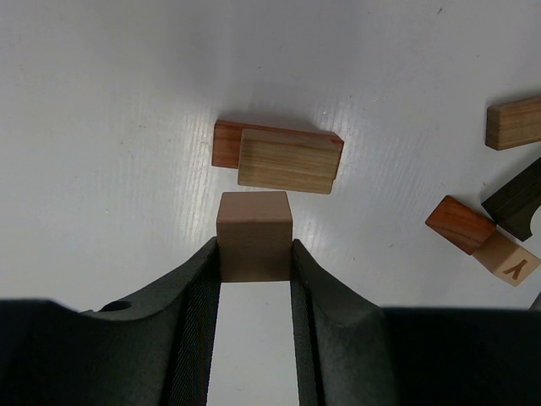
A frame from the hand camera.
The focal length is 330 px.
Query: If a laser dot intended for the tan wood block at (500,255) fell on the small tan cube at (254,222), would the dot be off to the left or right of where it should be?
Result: left
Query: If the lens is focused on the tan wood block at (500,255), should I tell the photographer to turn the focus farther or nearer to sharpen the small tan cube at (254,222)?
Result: nearer
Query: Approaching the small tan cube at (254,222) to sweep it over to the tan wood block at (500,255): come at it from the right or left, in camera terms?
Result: left
